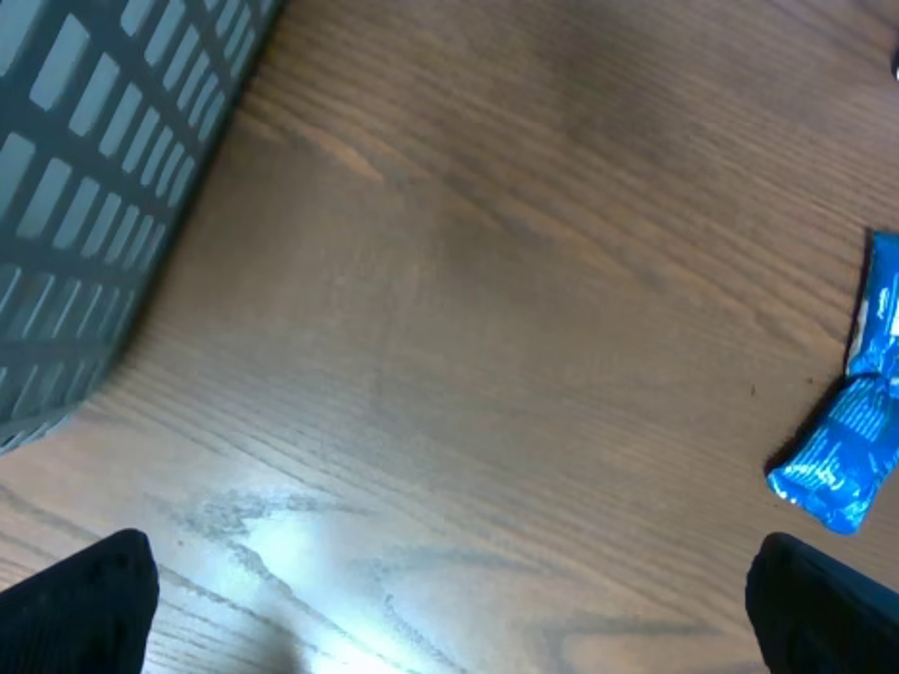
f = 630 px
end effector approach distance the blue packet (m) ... 0.24
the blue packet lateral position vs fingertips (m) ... right 0.26
